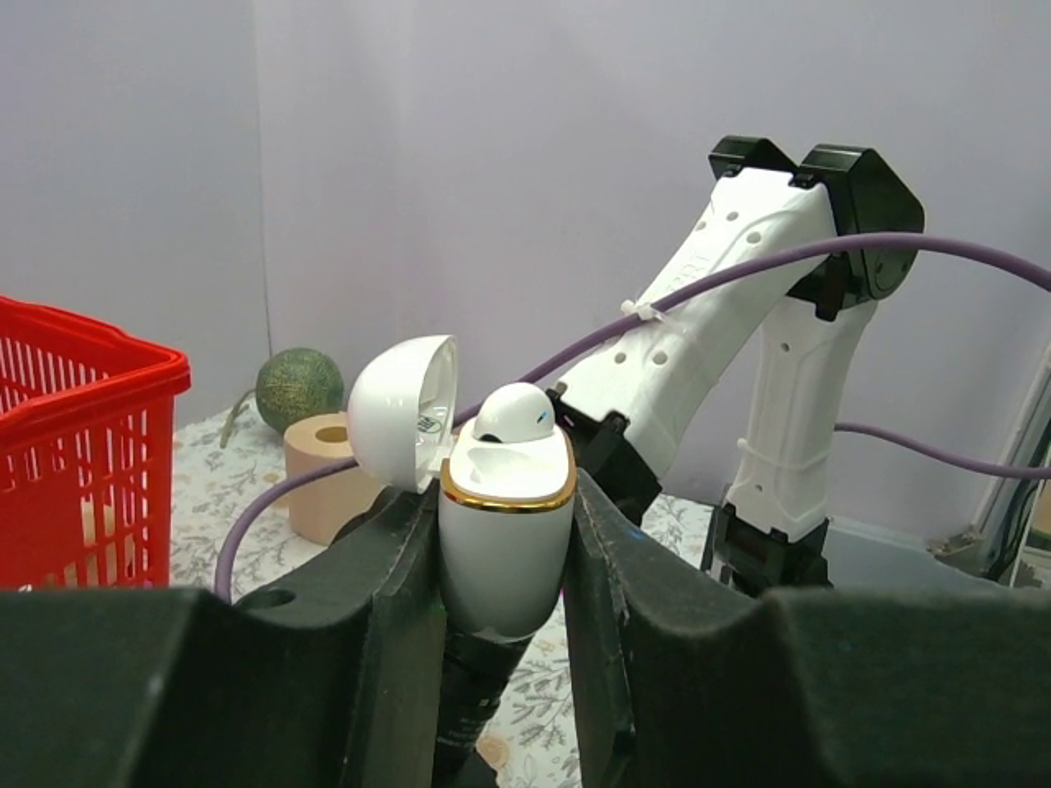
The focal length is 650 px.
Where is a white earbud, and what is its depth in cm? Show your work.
Pixel: (516, 414)
Edge pixels: (478, 412), (552, 412)
Size in the image = 552 - 478 = 74 px
True size ≈ 1.5 cm
Distance from the camera = focal length * true size / size in the image = 650 * 1.5 / 74 = 13.2 cm
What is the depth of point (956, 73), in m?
0.627
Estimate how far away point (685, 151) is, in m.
0.738
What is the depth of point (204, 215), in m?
0.883
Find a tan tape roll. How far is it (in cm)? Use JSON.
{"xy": [322, 504], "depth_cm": 65.8}
